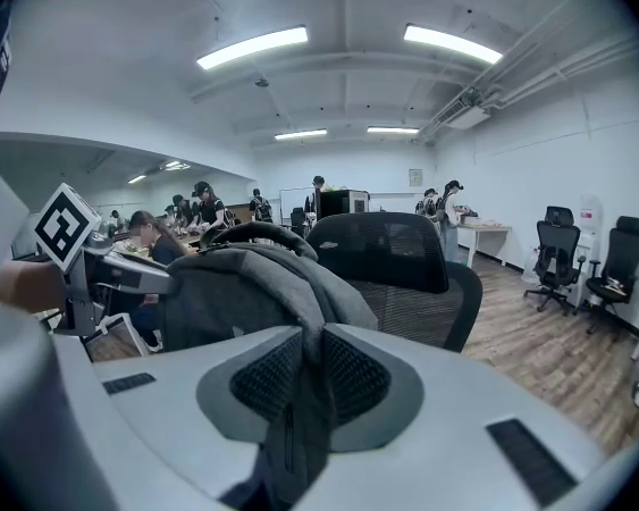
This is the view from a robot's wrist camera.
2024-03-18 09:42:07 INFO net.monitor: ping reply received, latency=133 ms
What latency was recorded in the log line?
133 ms
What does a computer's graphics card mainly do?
Renders images for display
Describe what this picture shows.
A wide-angle view of a bright white room where several people stand or sit near tables, with a grey bag and a black mesh-backed seat close to the camera.
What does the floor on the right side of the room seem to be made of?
Wood or wood-look planks
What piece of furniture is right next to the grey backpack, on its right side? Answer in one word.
Chair
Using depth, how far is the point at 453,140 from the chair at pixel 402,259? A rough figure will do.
533 centimeters
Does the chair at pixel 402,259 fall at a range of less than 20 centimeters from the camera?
no
